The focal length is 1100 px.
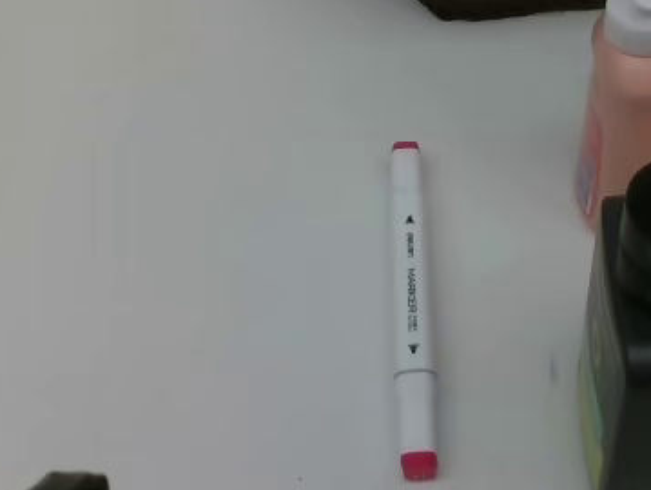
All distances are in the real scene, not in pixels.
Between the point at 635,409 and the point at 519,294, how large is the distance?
0.420 ft

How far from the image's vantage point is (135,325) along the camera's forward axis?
1.446ft

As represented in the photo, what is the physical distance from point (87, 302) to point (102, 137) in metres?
0.089

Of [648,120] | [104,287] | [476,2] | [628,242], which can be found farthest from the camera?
[476,2]

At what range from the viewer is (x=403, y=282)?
0.422 m

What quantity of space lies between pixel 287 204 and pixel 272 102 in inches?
2.39

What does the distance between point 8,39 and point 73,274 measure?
150 mm

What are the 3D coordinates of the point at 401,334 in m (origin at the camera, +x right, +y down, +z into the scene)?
(0.028, 0.033, 0.409)

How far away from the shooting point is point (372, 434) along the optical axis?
40.2 cm

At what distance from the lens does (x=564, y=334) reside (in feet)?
1.372

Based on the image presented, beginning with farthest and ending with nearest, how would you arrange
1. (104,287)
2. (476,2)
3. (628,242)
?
(476,2)
(104,287)
(628,242)

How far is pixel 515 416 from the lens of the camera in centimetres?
40.0

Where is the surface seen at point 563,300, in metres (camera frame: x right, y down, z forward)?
(0.094, 0.022, 0.428)

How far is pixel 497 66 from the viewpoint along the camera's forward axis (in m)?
0.509

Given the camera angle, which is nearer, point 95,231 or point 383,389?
point 383,389

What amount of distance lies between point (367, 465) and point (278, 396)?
0.145 ft

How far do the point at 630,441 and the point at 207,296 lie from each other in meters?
0.188

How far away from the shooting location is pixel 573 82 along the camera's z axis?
49.8 cm

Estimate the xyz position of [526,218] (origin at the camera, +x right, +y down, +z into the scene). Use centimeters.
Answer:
(8.4, -1.1, 45.4)

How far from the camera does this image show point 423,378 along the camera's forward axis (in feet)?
1.303

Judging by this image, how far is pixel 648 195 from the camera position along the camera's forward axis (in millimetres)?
281

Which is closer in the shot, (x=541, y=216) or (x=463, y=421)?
(x=463, y=421)

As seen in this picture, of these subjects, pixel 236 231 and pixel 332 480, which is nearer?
pixel 332 480
